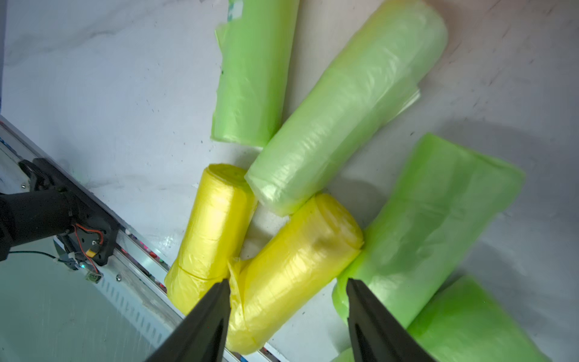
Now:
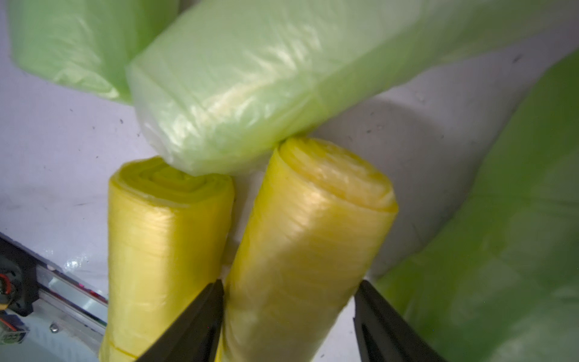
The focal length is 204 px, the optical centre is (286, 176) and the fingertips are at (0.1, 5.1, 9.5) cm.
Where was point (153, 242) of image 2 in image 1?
[222, 203]
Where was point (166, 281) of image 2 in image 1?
[223, 226]
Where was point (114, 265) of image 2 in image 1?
[197, 214]
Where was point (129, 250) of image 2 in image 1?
[208, 206]
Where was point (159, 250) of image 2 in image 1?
[224, 208]
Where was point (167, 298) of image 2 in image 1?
[220, 238]
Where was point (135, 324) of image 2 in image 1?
[198, 252]
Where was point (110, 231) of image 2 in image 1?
[198, 195]
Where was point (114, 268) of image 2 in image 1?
[196, 215]
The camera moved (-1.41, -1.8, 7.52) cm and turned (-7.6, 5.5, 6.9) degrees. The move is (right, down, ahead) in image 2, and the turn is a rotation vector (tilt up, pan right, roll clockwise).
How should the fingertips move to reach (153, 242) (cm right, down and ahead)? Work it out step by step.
Same point in image 1: (222, 203)
Lens distortion: small
With the camera's turn undone = (222, 203) rotated by (7.6, -5.5, -6.9) degrees = (203, 185)
Shift in y = 185 - 242 = -57 px
Pixels from centre = 185 - 176 = 9 px
Depth = (focal length × move down - pixels from centre × move ahead) / shift = (204 × (-1.8) - 9 × 7.52) / (-57) = (-367.2 - 67.68) / (-57) = -434.88 / (-57) = 7.6 cm
Right of the camera ≈ -5.0 cm
Down from the camera ≈ 2.3 cm
Offset = (right, down, depth) - fingertips = (-5.0, 2.3, 7.6) - (0.1, 5.1, 9.5) = (-5.1, -2.8, -1.9) cm
Would the fingertips close on that exact spot? no
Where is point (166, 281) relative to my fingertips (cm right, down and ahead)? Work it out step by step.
Same point in image 1: (223, 226)
Lens distortion: small
With the camera's turn undone = (223, 226) rotated by (7.6, -5.5, -6.9) degrees = (208, 208)
Shift in y = 208 - 281 = -73 px
Pixels from centre = 208 - 176 = 32 px
Depth = (focal length × move down - pixels from centre × move ahead) / shift = (204 × (-1.8) - 32 × 7.52) / (-73) = (-367.2 - 240.64) / (-73) = -607.84 / (-73) = 8.3 cm
Right of the camera ≈ -4.9 cm
Down from the camera ≈ 4.0 cm
Offset = (right, down, depth) - fingertips = (-4.9, 4.0, 8.3) - (0.1, 5.1, 9.5) = (-5.0, -1.1, -1.2) cm
Would the fingertips close on that exact spot? maybe
